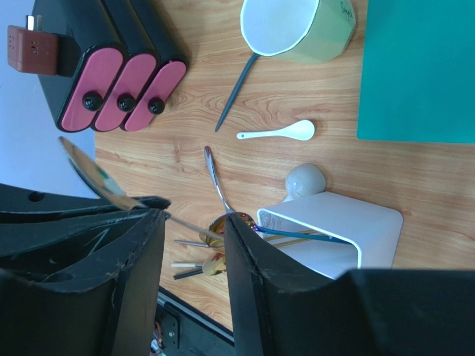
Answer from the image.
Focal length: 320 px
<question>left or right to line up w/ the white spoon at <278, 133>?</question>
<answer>Right.</answer>
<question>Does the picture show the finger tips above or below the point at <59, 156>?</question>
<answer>Below.</answer>
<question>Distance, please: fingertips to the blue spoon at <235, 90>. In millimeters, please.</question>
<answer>About 354 mm.</answer>
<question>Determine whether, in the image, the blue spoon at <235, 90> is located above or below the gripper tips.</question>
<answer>Above.</answer>
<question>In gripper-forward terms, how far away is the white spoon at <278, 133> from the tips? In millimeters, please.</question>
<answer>About 233 mm.</answer>
